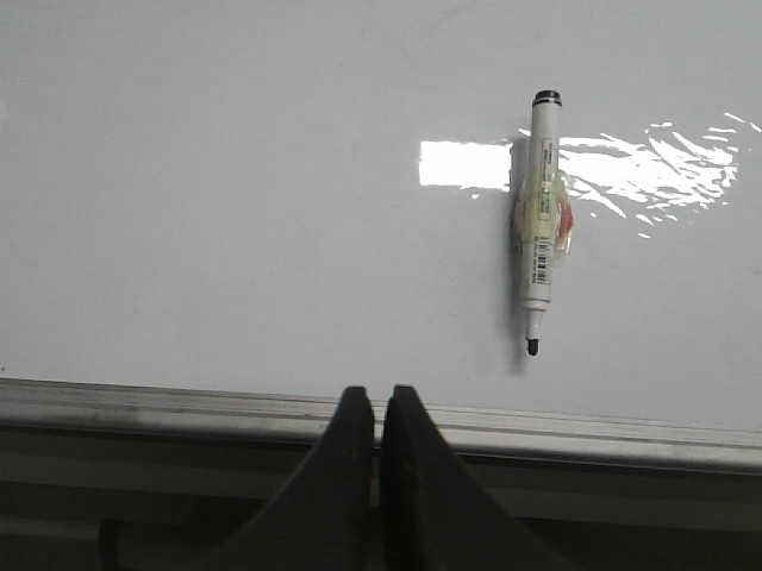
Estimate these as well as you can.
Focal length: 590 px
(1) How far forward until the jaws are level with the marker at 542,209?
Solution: 18 centimeters
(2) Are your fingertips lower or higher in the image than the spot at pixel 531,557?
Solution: Higher
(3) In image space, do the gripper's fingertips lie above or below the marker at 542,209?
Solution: Below
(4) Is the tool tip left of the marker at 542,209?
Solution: Yes
